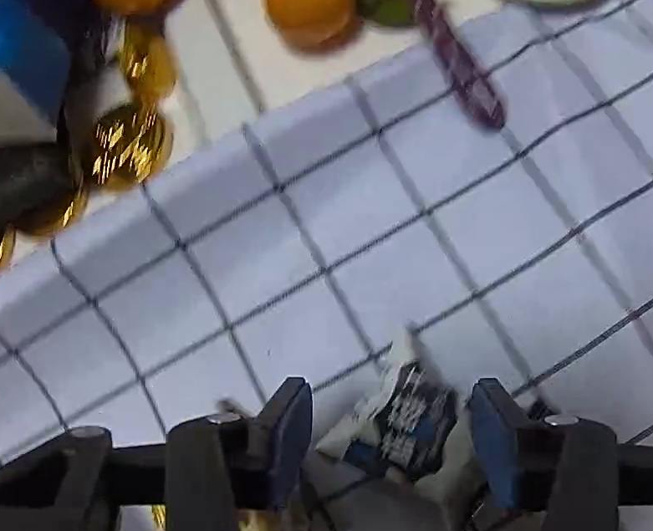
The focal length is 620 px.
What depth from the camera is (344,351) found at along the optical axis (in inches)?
8.54

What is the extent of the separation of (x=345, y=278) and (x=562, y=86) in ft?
0.360

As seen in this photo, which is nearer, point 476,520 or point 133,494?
point 133,494

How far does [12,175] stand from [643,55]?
265 mm

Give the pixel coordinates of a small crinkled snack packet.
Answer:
[404, 421]

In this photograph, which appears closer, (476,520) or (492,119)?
(476,520)

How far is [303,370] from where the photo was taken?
0.718 ft

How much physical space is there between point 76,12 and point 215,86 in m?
0.077

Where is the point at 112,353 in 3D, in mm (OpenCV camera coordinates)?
(-84, 34, 232)

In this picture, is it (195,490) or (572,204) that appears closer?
(195,490)

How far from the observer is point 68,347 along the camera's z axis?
22.9cm

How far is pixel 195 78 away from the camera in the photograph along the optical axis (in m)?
0.240

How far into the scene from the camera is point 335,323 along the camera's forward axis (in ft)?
0.723

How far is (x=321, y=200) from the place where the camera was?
0.749ft

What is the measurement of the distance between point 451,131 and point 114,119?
5.60 inches

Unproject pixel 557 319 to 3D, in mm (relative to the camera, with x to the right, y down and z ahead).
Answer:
(78, 19, 202)

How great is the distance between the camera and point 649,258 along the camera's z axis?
7.78 inches

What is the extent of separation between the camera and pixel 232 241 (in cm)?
22.7
